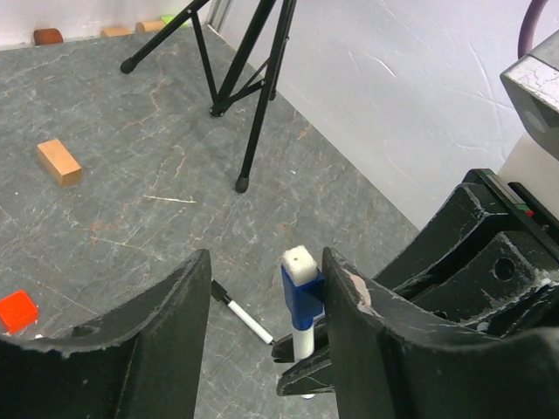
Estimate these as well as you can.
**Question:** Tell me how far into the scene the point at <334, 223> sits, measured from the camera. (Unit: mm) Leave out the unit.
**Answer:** 624

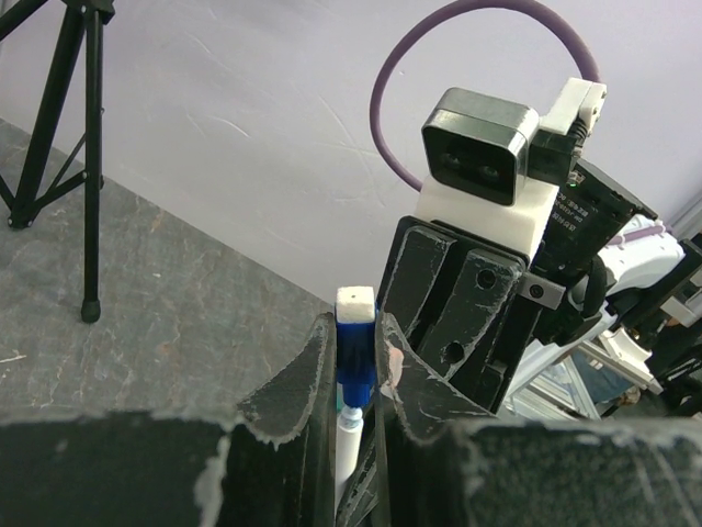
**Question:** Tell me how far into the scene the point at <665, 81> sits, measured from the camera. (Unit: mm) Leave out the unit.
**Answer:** 636

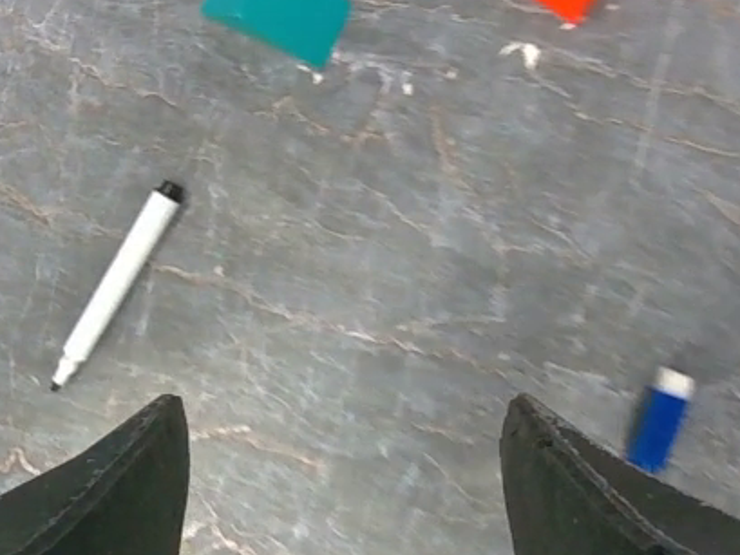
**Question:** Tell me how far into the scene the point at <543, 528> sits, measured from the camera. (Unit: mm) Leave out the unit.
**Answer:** 113

